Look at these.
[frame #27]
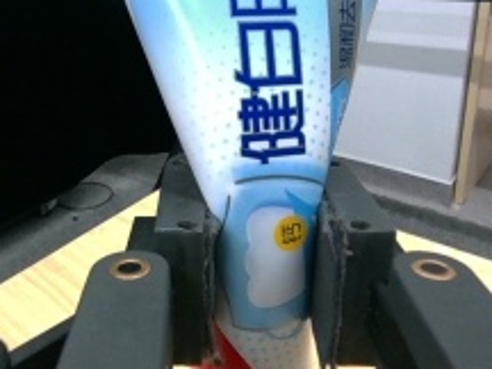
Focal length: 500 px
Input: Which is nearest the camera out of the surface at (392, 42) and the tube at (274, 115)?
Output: tube at (274, 115)
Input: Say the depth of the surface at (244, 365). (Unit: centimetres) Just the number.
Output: 9
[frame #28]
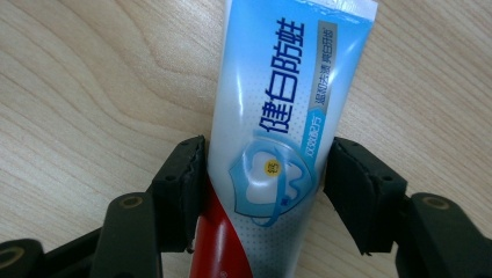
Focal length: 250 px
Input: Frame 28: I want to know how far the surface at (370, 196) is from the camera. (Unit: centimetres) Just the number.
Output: 7
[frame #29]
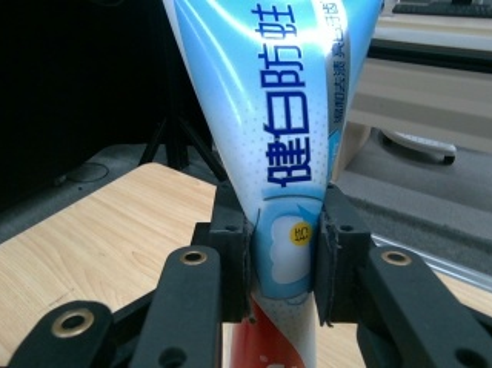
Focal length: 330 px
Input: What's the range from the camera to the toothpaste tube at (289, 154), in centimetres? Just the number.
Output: 8
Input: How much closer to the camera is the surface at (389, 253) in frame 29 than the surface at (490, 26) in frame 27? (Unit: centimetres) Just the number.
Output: 120
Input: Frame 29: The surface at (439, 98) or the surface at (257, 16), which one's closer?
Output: surface at (257, 16)
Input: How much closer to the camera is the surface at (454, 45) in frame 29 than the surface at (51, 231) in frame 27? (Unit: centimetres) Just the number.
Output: 54
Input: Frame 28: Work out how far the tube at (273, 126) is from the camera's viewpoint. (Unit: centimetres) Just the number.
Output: 9
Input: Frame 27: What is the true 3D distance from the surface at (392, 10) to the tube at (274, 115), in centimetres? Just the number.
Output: 145
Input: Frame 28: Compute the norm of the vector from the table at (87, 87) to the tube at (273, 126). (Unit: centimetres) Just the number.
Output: 8
